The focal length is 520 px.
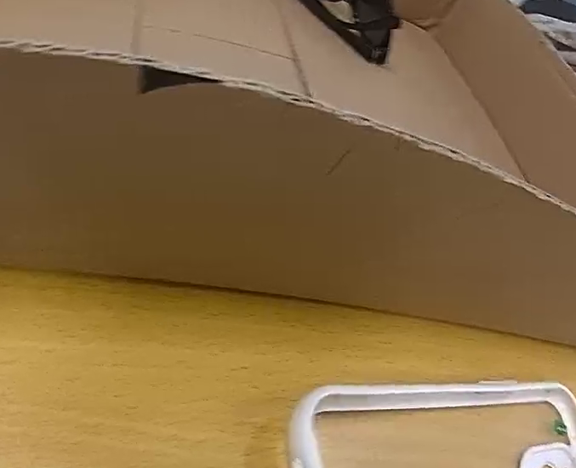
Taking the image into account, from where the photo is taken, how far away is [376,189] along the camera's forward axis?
12.6cm

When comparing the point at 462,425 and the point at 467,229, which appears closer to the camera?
the point at 467,229

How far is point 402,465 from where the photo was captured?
154 millimetres

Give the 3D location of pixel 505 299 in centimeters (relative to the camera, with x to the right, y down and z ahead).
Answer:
(8.2, 2.0, 18.4)

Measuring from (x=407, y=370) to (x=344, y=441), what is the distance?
0.141ft

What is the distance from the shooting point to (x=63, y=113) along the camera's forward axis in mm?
95

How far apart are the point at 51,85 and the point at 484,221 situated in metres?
0.111

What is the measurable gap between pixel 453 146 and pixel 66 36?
0.220 m

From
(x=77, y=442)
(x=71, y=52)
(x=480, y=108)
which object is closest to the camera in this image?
(x=71, y=52)

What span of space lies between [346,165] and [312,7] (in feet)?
0.927

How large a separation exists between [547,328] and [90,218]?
192mm

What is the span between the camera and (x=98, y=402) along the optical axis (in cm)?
12.6

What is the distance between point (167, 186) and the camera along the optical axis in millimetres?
119

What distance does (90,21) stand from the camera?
23.8cm

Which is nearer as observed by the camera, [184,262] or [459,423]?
[184,262]

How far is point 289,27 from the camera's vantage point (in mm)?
321

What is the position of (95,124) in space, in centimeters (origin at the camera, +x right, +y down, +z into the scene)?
(-3.7, -2.3, 9.9)

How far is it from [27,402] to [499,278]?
152 mm

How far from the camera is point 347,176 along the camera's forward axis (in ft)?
0.396

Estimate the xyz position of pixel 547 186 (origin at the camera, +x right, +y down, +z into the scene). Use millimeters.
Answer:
(171, -41, 320)

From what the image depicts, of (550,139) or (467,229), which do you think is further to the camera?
(550,139)

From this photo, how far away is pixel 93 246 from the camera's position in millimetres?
136

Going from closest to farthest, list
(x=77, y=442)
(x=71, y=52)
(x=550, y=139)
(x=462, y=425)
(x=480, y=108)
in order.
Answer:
(x=71, y=52)
(x=77, y=442)
(x=462, y=425)
(x=550, y=139)
(x=480, y=108)
